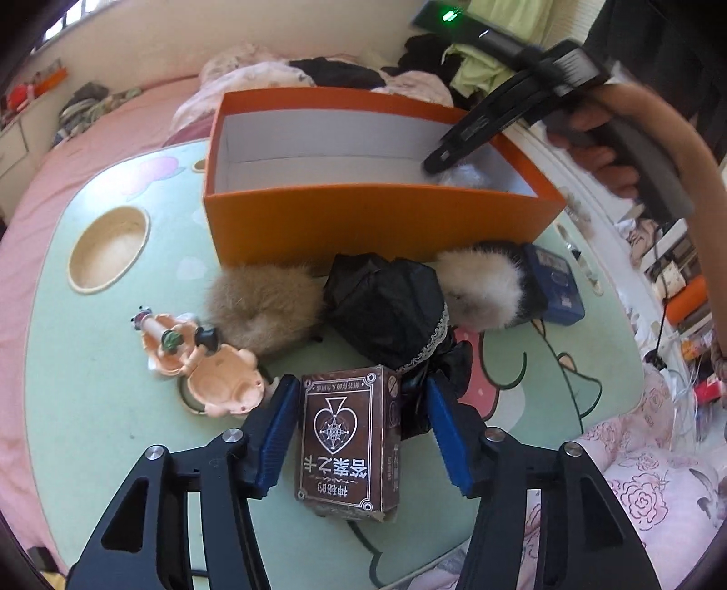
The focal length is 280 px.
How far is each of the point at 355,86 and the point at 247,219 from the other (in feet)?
2.296

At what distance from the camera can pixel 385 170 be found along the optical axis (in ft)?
0.738

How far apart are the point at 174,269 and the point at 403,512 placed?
17.9 cm

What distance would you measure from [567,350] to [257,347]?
21.7 cm

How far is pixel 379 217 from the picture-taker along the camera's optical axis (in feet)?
0.418

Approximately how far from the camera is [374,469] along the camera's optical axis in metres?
0.083

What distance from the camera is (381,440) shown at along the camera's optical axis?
0.087 meters

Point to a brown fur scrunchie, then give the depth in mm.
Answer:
(264, 304), 110 mm

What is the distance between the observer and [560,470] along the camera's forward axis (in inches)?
2.16

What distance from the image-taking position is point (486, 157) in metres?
0.222

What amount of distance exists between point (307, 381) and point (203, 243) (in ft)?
0.361

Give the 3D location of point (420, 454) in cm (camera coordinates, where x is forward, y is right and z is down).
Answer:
(12.2, 2.8, 7.1)

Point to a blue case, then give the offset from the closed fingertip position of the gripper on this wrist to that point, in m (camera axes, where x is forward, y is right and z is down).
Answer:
(557, 282), offset (0.047, 0.150, -0.055)

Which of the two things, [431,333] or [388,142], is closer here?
[431,333]

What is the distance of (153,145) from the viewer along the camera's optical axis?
46.9cm

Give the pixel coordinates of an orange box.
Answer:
(377, 227)

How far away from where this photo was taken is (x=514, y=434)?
0.136 m

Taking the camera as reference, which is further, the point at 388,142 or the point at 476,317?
the point at 388,142

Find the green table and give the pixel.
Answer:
(100, 377)

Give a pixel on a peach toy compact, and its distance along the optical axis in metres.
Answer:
(205, 368), 0.100 metres

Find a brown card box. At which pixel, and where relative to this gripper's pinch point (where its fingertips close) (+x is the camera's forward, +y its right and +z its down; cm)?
[348, 440], offset (-3.9, -0.5, 1.2)

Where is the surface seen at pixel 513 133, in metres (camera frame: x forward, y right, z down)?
(0.798, 0.570, -0.661)
